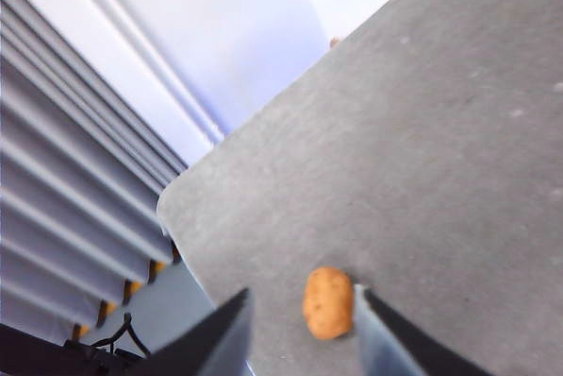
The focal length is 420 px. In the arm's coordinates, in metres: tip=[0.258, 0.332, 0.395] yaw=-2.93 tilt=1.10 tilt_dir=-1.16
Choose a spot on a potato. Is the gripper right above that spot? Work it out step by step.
Potato: pixel (329, 302)
Where the gripper would land: below the image
Gap right in the image ≈ -0.091 m
Gap up in the image ≈ 0.174 m
Image right, in the arm's axes = (cos(yaw), sin(yaw)) = (cos(-2.93), sin(-2.93)) = (-0.978, -0.210)
Image up, in the arm's axes = (-sin(yaw), cos(yaw)) = (0.210, -0.978)
Move = gap right × image right + gap up × image up = -0.091 × (-0.978, -0.210) + 0.174 × (0.210, -0.978) = (0.126, -0.151) m
New position = tip + move = (0.258, 0.332) + (0.126, -0.151) = (0.384, 0.181) m
Length of the move = √(0.126² + (-0.151)²) = 0.197 m
Lined up (within 0.02 m)? 0.197 ≥ 0.02, so no
